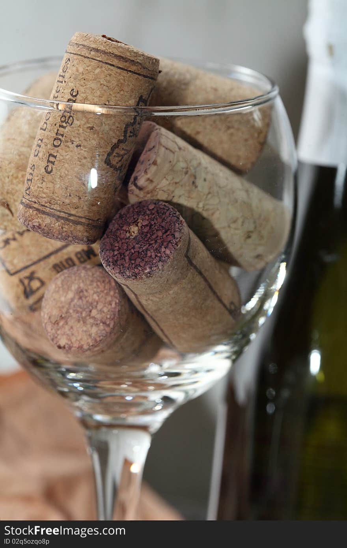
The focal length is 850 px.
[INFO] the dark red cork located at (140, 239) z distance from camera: 20 centimeters
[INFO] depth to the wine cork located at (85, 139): 20 centimeters
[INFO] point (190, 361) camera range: 23 centimeters
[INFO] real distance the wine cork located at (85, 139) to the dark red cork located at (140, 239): 3 centimeters
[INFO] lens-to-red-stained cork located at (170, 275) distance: 21 centimeters
